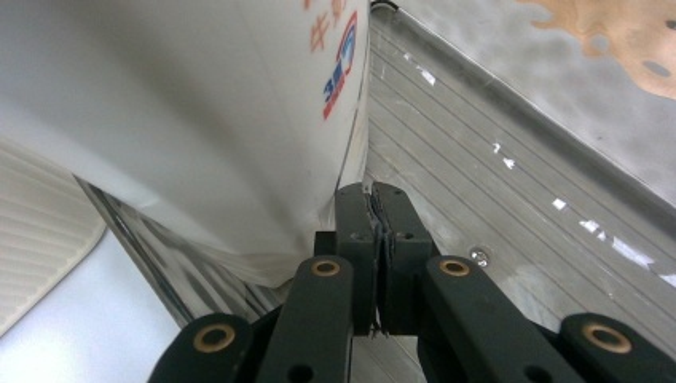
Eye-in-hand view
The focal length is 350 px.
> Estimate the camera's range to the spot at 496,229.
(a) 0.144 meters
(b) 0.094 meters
(a)
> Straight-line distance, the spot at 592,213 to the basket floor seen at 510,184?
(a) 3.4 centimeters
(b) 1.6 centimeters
(a)
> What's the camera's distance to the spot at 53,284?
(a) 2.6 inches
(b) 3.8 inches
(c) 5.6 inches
(c)
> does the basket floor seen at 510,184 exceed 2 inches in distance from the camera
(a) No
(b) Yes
(b)
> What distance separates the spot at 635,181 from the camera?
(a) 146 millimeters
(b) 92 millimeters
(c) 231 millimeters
(a)
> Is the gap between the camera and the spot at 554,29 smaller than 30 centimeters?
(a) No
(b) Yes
(b)
